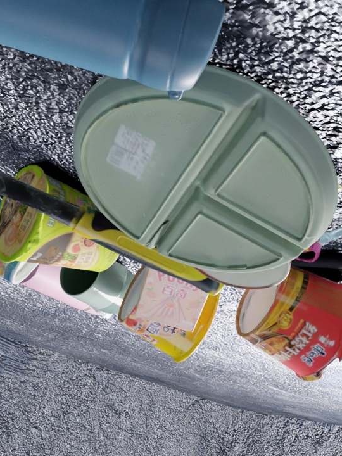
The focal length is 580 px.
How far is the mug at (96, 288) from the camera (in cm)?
93.4
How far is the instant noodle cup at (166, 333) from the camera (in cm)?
87.3
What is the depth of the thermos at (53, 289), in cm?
104.3
